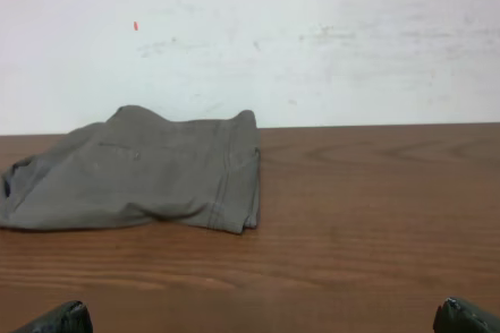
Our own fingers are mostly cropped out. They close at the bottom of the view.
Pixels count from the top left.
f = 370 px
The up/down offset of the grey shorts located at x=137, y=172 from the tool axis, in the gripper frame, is 0.10 meters down.
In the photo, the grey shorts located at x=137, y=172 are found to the left of the gripper.
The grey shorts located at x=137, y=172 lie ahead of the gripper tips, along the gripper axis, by 0.33 meters.
